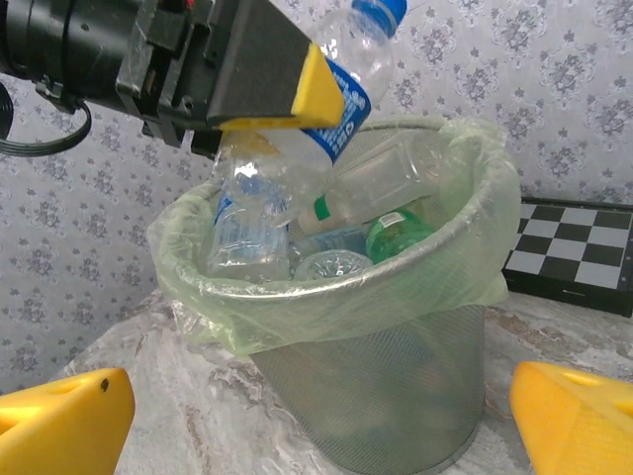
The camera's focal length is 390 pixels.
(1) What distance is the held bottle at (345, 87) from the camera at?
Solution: 203 millimetres or so.
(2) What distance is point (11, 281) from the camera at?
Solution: 652 millimetres or so.
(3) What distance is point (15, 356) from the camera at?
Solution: 669 millimetres or so.
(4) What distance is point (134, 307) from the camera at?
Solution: 831 millimetres or so.
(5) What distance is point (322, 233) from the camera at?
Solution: 381 millimetres or so.
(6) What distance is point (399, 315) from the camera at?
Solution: 227 millimetres or so.
